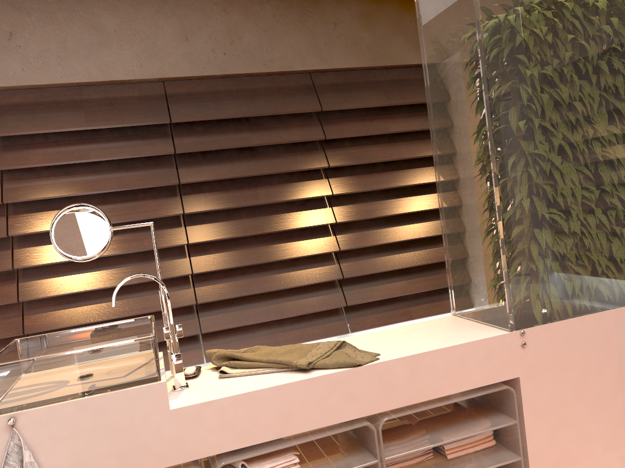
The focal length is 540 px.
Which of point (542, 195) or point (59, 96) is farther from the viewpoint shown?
point (59, 96)

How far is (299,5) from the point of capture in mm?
3620

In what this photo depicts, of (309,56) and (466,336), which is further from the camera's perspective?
(309,56)

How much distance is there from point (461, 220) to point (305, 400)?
85 cm

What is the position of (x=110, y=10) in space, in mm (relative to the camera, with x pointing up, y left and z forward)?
(1357, 1221, 3276)

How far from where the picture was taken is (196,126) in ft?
11.3

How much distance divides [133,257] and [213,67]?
4.29ft

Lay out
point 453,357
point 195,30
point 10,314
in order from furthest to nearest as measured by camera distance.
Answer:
point 195,30
point 10,314
point 453,357

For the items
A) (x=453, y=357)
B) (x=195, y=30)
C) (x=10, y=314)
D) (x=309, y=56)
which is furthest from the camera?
(x=309, y=56)

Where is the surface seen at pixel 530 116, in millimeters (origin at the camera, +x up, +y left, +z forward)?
(382, -706, 1752)

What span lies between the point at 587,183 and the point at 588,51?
1.45 feet

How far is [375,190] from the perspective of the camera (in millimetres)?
3825

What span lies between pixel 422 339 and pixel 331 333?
189 centimetres

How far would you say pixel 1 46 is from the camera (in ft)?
10.2

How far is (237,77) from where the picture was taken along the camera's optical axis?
141 inches

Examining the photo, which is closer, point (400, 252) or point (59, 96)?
point (59, 96)

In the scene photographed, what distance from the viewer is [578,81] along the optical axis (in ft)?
5.92

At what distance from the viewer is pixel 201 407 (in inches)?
57.5

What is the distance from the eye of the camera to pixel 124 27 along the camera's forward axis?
3.30 meters

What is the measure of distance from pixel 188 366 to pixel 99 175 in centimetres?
129

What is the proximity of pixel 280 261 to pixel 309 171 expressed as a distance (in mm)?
642

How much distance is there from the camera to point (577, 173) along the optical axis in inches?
71.2

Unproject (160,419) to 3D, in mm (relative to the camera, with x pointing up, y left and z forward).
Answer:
(-491, 402, 1429)
